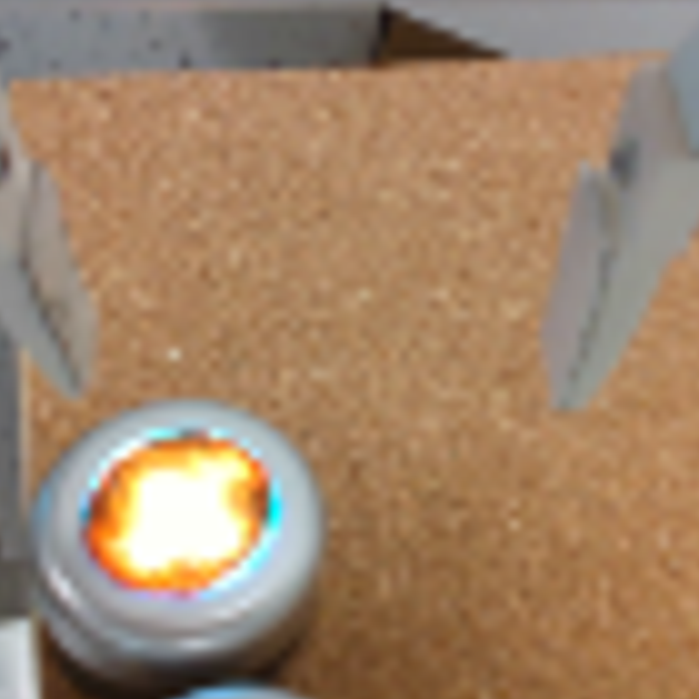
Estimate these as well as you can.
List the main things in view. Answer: Gripper fingers, a round silvery object with a glowing-looking top, a brown speckled board
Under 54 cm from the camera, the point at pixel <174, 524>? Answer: Yes.
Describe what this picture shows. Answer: A blurry view past two grey gripper fingers shows a brown speckled surface with a round silvery object whose top has a bright white and orange patch.
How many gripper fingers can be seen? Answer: Two
